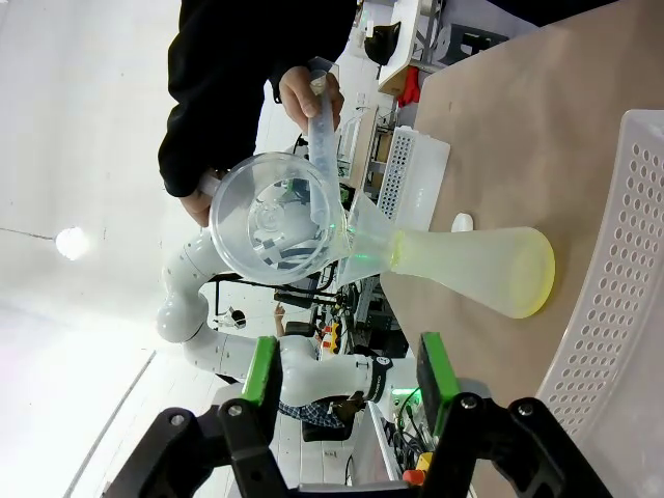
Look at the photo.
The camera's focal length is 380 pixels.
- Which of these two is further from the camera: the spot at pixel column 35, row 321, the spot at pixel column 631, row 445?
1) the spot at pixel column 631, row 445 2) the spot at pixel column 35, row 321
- 2
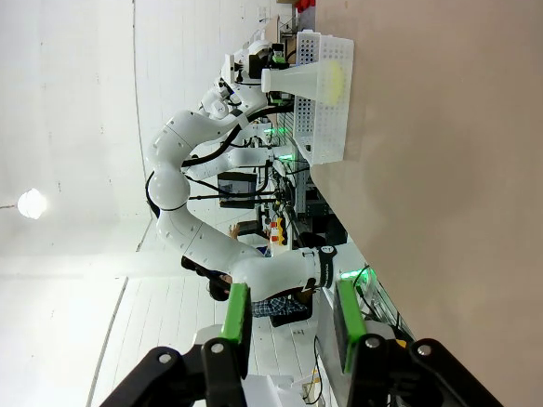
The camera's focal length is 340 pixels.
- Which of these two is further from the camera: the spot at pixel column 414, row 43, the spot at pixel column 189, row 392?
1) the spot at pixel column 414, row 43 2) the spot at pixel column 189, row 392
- 1
